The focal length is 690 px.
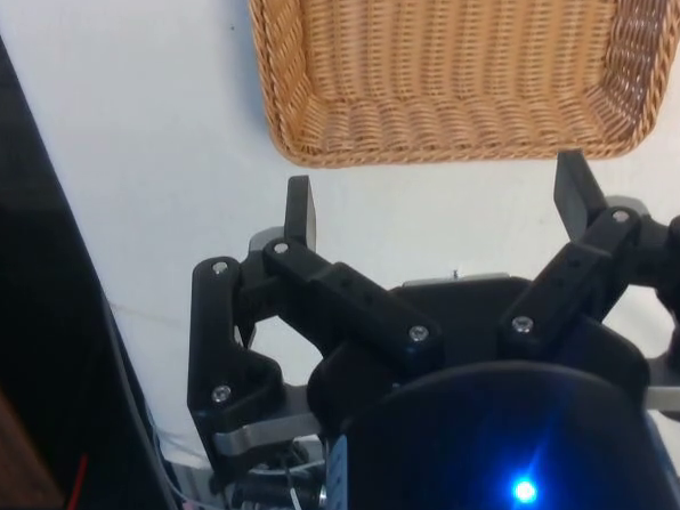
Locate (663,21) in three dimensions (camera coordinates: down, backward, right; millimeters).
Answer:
(-164, -492, 227)

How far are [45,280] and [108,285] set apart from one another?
0.866 m

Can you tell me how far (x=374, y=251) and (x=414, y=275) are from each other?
0.056 metres

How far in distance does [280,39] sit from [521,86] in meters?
0.204

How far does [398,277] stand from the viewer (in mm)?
736

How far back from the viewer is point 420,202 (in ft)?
2.190

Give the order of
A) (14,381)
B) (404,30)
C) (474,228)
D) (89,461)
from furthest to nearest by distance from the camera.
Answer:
(14,381) > (89,461) > (474,228) > (404,30)

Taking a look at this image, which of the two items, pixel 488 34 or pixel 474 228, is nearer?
pixel 488 34

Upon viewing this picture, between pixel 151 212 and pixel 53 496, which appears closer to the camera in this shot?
pixel 151 212

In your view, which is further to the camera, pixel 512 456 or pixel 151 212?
pixel 151 212

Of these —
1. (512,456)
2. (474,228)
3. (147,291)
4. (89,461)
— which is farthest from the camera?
(89,461)

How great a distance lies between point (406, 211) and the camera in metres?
0.675

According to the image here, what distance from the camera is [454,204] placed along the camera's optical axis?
2.198 feet

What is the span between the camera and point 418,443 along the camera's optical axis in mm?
112

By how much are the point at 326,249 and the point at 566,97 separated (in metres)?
0.268

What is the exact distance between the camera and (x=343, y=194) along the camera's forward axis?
661mm

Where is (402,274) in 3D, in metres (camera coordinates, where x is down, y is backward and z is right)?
(0.021, -0.732, 0.066)

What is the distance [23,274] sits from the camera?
1.536 metres

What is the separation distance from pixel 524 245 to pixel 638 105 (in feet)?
0.668

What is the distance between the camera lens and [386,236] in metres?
0.696

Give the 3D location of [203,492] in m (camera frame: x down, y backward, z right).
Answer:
(0.354, -1.033, -0.203)

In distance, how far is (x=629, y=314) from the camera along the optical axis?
0.771 m

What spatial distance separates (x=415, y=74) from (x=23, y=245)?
4.209 ft
